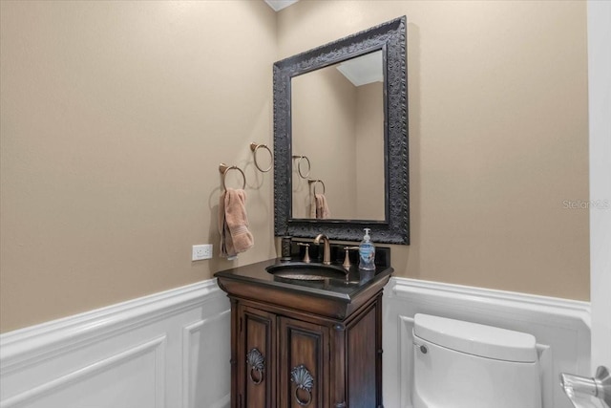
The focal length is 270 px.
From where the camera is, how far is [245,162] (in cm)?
171

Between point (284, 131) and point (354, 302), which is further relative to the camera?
point (284, 131)

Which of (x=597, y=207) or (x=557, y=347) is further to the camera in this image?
(x=557, y=347)

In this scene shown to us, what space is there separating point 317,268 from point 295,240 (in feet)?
1.02

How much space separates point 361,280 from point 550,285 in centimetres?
79

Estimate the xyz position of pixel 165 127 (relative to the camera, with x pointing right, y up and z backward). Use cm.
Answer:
(-67, 36, -131)

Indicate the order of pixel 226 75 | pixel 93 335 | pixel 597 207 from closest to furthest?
pixel 597 207 < pixel 93 335 < pixel 226 75

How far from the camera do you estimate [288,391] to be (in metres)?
1.25

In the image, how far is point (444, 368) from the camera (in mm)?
1172

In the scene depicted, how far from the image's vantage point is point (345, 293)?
1086mm

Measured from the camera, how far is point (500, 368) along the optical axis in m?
1.07

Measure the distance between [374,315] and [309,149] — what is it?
3.54 feet

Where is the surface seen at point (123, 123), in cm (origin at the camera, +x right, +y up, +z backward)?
(-77, 34, -116)

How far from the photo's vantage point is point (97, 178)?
1.09m

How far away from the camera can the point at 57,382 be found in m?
0.96

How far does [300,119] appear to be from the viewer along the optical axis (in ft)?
6.13

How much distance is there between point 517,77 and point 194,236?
1.71 m

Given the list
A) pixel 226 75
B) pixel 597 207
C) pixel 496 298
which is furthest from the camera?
pixel 226 75

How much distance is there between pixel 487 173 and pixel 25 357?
191 centimetres

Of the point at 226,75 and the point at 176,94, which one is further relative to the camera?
the point at 226,75

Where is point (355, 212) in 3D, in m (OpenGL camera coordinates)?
(0.30, -0.05, -1.65)

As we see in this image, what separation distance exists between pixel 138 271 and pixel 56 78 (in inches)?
31.5

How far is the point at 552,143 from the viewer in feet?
3.83
